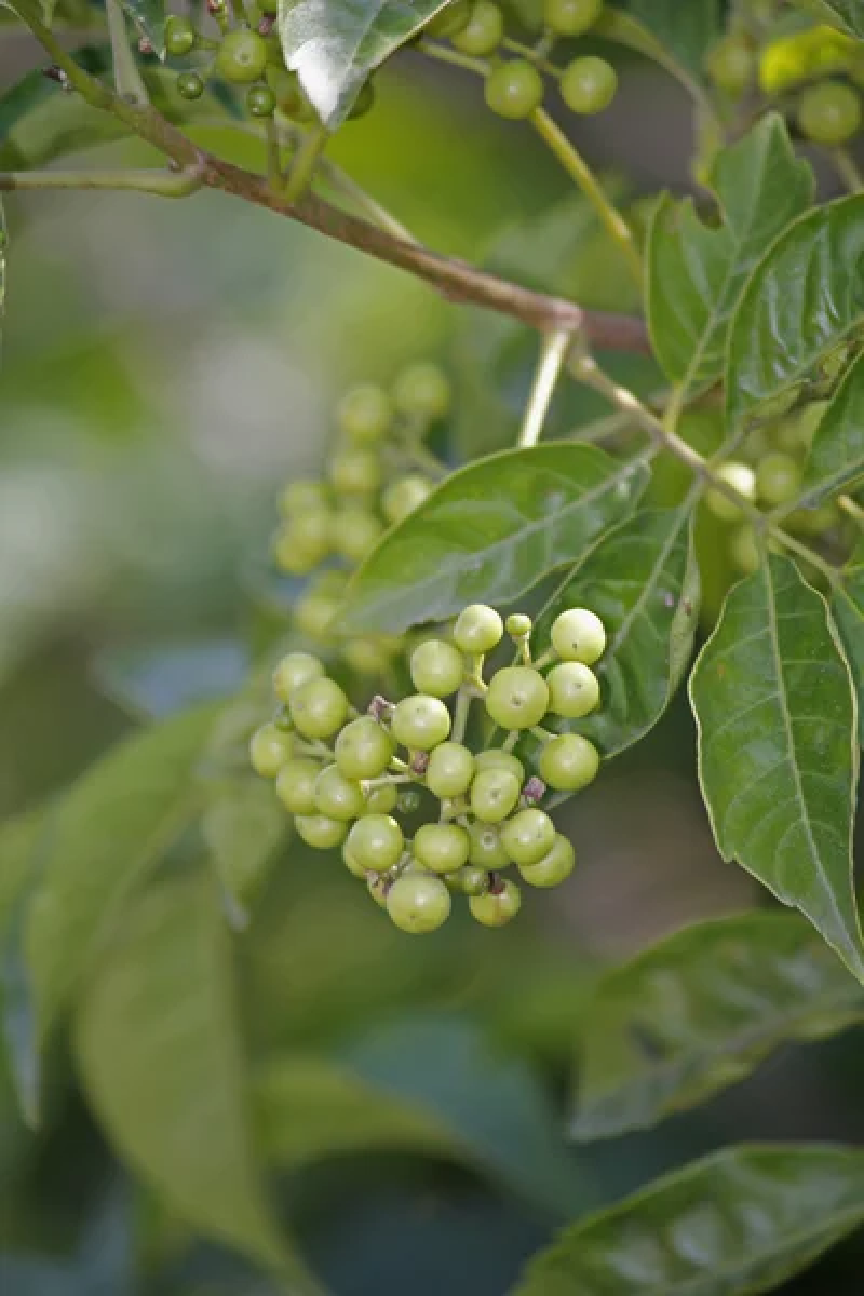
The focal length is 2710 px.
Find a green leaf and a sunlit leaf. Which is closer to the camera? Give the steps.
Green leaf: pixel (176, 1063), depth ≈ 57.0 cm
Sunlit leaf: pixel (491, 534), depth ≈ 39.6 cm
Comparison: 39.6 < 57.0
Closer: sunlit leaf
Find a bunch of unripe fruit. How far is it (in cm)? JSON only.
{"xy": [441, 765], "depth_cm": 36.7}
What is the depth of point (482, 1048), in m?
0.624
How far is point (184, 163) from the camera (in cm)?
37.6
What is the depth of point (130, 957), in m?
0.568
